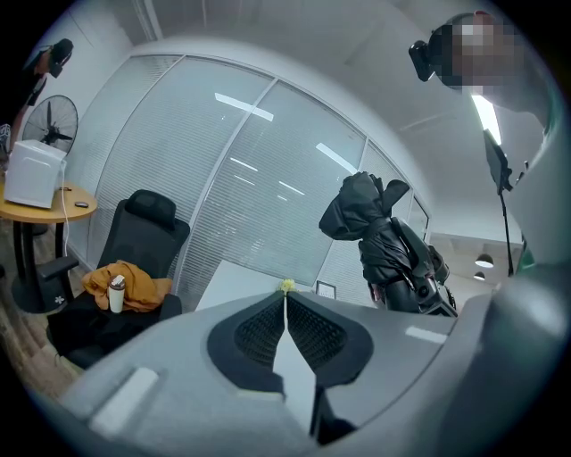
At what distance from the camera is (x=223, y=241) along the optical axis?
0.916 m

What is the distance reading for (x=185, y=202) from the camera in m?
0.819

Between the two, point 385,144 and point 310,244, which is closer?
point 310,244

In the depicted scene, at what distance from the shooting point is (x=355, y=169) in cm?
117.4

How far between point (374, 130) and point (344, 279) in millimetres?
1758

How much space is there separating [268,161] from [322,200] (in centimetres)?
53.5

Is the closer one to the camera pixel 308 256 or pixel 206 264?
pixel 206 264

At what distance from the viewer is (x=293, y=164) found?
100.6 cm

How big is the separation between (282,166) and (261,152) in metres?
0.191

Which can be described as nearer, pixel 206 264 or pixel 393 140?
pixel 206 264

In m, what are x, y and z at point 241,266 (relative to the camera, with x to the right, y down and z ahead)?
(-0.326, 0.301, 0.959)

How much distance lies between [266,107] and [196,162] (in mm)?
728

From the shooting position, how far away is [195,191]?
2.740ft

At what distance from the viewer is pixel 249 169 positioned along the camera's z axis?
92.4cm

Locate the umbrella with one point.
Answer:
[376, 235]

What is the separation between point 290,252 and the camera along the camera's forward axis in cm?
105.3

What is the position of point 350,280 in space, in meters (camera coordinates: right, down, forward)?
(0.673, 0.562, 1.252)

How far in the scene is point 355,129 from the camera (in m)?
1.158
